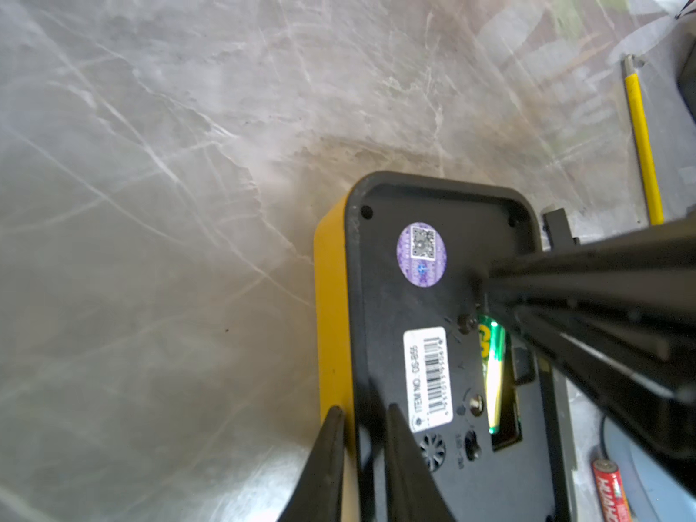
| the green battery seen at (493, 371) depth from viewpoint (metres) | 0.12 |
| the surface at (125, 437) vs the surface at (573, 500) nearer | surface at (125, 437) |
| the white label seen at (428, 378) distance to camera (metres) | 0.11 |
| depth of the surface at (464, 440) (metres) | 0.11 |
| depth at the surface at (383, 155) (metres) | 0.15 |
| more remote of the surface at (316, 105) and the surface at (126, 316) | surface at (316, 105) |
